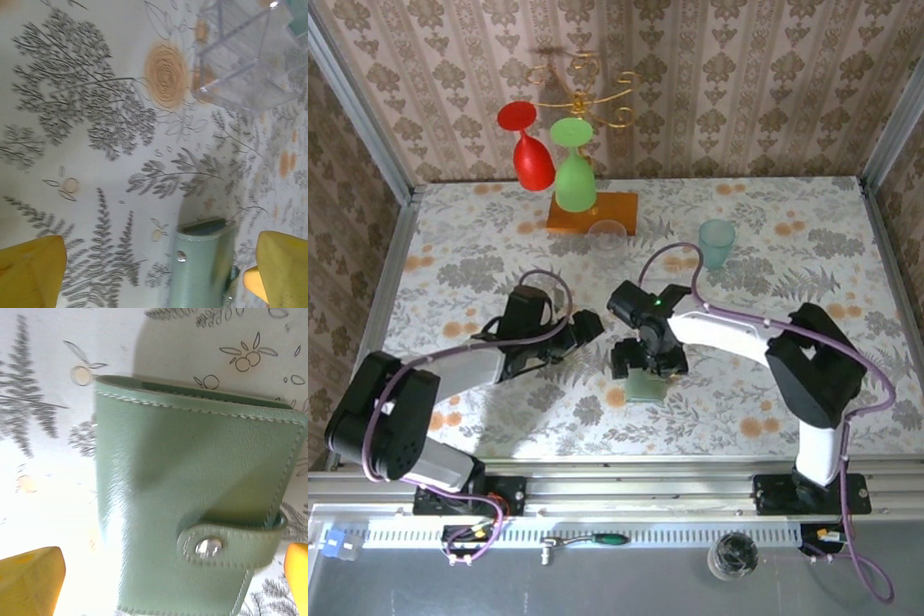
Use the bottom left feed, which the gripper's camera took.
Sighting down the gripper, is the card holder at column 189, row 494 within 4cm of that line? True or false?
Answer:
true
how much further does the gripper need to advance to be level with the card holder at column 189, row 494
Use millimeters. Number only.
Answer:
6
